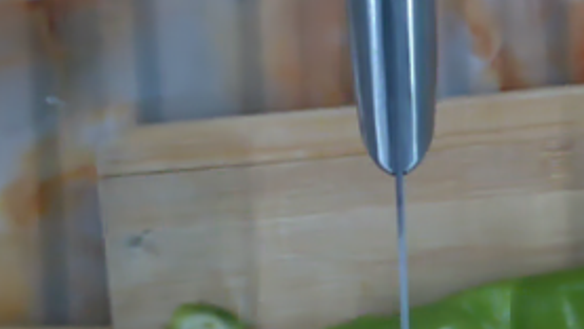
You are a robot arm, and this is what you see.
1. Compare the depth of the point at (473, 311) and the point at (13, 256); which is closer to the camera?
the point at (473, 311)
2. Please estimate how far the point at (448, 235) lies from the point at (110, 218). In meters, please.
0.126 m
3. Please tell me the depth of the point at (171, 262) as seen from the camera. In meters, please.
0.365 m
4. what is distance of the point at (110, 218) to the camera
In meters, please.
0.368 m
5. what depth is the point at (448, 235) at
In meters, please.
0.352 m
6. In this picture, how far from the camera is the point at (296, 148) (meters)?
0.359 m
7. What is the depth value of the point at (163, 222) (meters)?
0.365 m
